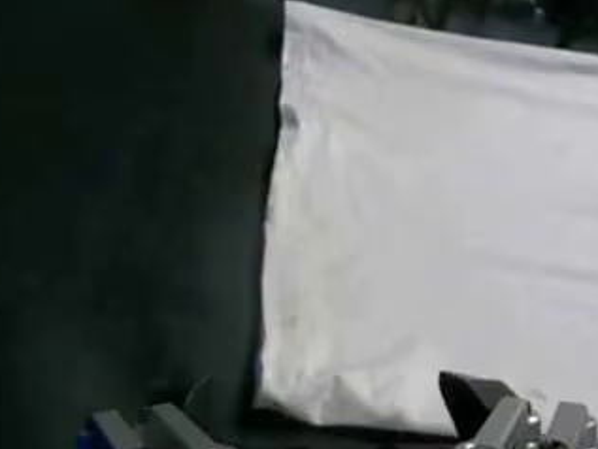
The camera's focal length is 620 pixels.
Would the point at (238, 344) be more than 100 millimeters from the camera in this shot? Yes.
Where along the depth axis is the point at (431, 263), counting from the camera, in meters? Approximately 0.335 meters.
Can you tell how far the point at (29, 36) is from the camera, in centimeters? Approximately 44.4 centimeters.
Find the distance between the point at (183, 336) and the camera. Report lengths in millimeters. Approximately 261 millimeters.
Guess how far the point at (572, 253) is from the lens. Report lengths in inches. Approximately 14.4 inches.
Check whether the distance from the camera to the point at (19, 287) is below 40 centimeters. Yes.
